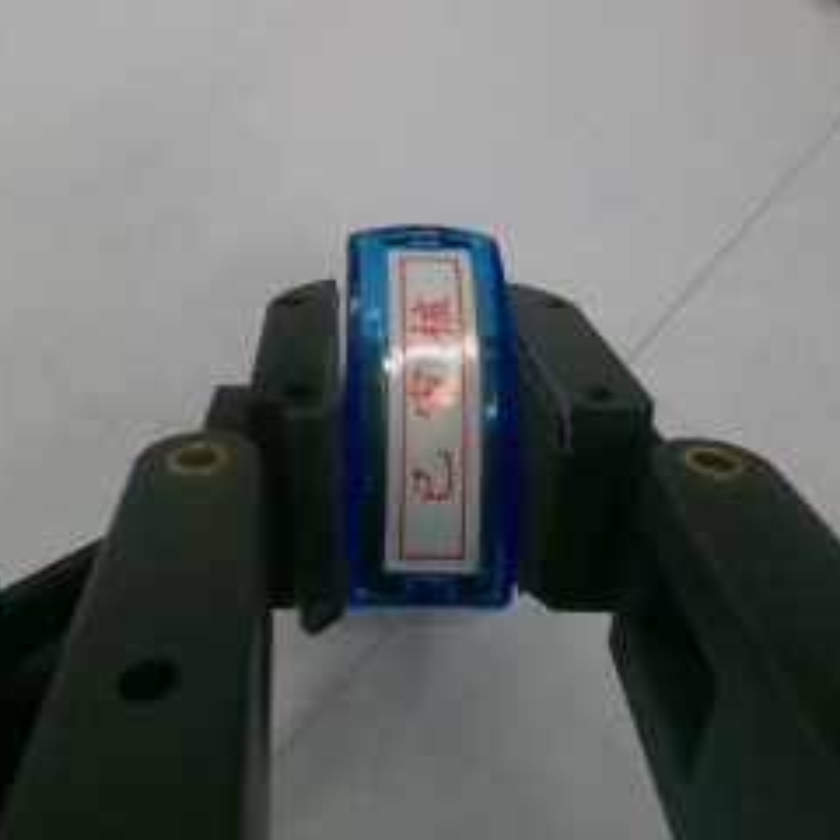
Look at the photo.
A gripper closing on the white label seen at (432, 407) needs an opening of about 1 cm.
